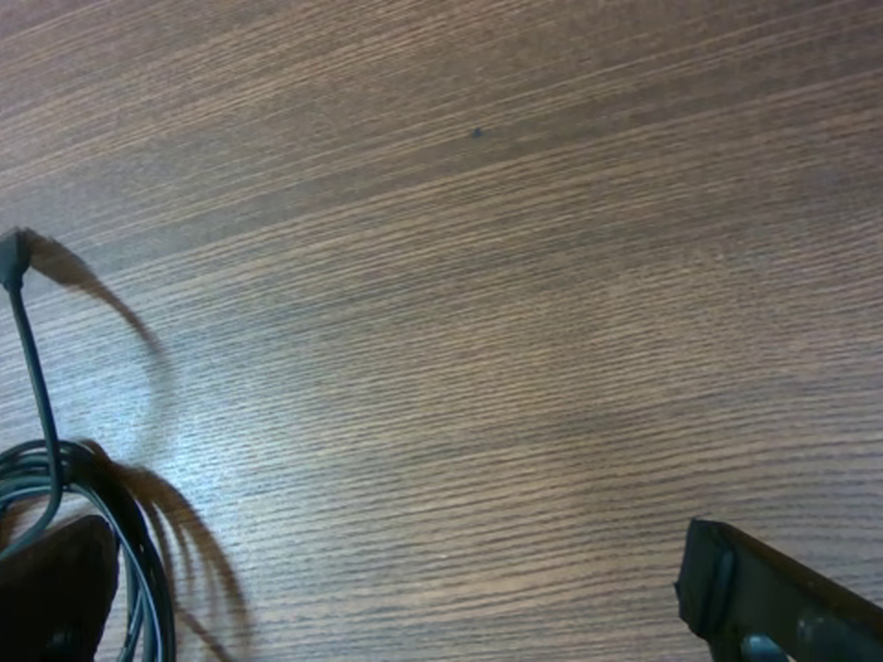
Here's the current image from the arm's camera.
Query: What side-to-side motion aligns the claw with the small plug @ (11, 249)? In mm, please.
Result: 173 millimeters to the left
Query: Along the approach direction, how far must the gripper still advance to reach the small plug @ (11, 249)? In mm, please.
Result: approx. 175 millimeters
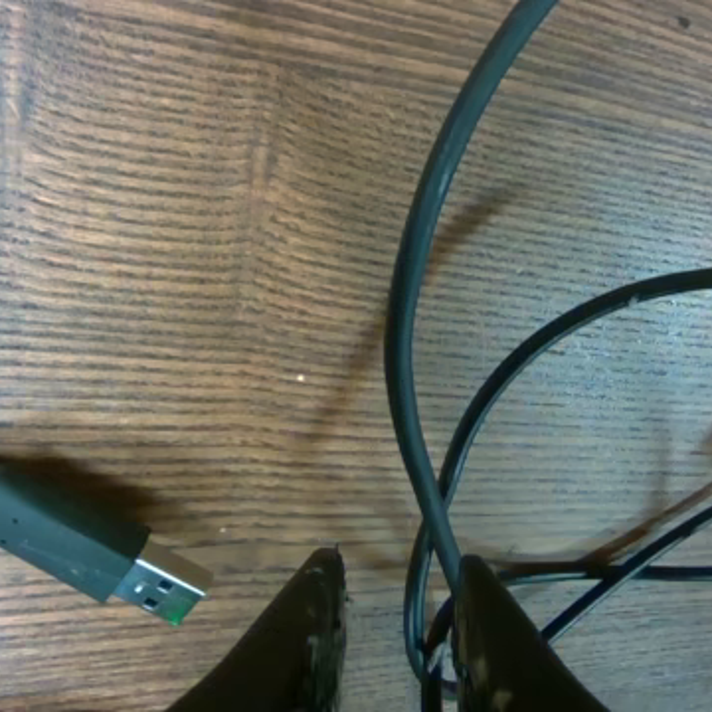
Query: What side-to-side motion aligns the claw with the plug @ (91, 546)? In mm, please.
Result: 49 millimeters to the left
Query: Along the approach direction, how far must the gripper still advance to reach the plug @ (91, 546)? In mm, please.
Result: approx. 7 millimeters
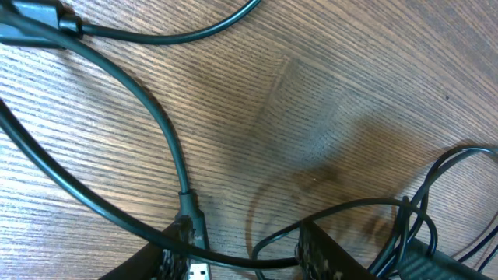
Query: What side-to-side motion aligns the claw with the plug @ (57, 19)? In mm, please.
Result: 61 millimeters to the left
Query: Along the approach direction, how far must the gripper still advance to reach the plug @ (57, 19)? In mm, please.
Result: approx. 19 millimeters
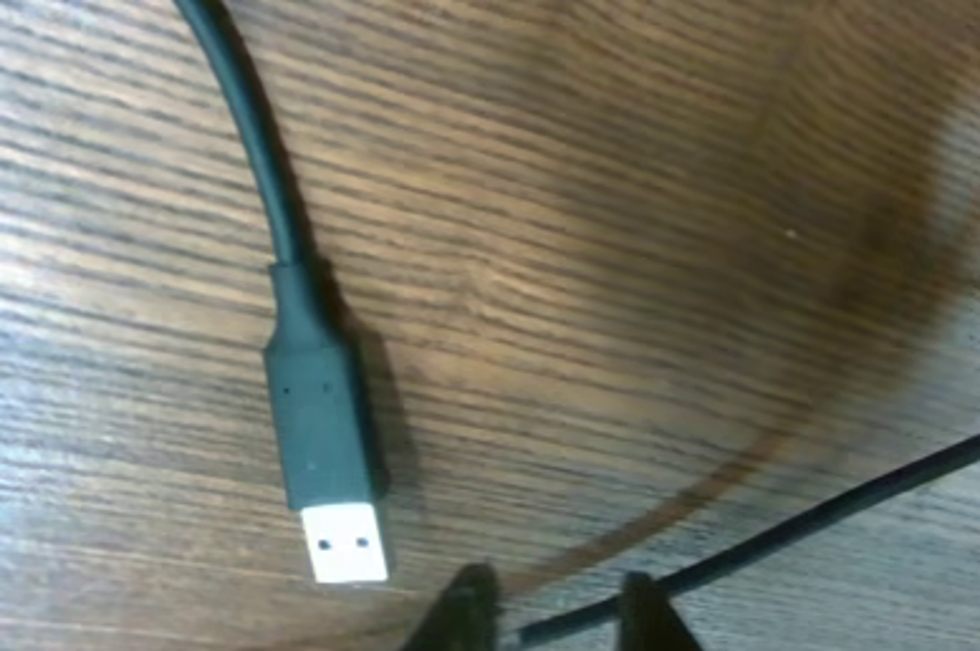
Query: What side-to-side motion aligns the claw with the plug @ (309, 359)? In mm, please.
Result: 36 millimeters to the left
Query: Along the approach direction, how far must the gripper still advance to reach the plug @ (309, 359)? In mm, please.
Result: approx. 32 millimeters
